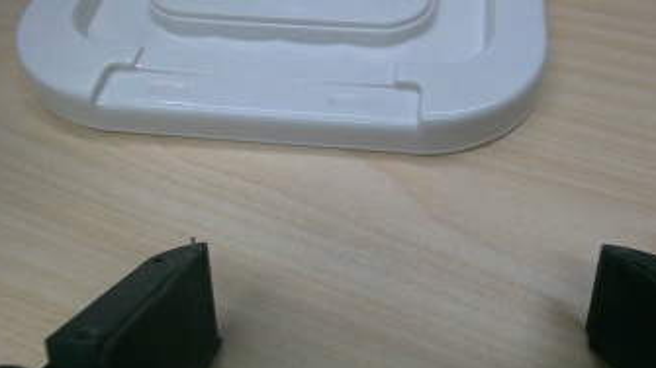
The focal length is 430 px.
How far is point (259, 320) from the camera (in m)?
0.10
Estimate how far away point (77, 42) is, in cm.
12.9
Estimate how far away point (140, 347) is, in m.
0.06
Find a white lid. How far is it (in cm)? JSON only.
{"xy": [394, 75], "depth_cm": 12.3}
